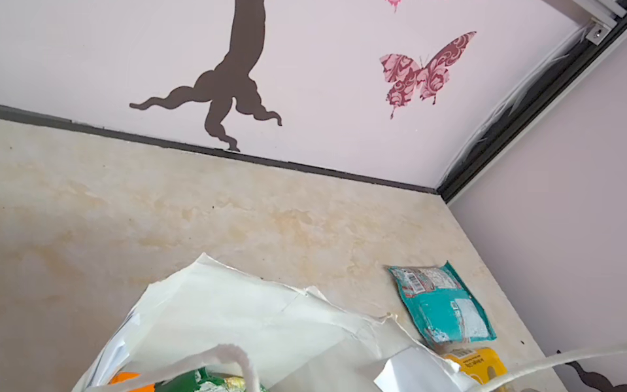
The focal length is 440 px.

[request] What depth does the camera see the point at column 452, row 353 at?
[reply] roughly 66 cm
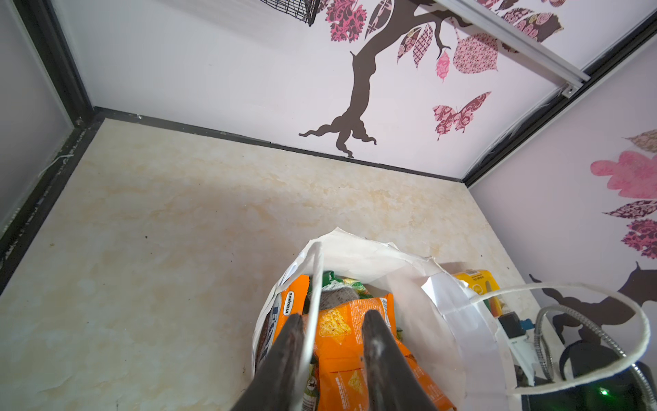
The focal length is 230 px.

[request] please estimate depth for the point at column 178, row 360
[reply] roughly 31 cm
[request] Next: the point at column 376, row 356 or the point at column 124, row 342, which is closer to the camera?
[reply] the point at column 376, row 356
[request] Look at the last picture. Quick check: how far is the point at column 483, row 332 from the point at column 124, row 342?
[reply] roughly 43 cm
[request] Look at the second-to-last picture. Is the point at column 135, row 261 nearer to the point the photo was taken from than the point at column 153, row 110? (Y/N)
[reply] Y
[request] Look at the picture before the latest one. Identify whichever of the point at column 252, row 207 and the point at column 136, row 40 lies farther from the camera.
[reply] the point at column 252, row 207
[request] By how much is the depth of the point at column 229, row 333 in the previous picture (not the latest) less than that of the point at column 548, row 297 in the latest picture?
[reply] 47 cm
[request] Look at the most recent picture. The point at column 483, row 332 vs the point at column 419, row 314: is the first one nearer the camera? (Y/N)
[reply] Y
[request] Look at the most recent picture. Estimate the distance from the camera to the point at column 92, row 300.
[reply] roughly 31 cm
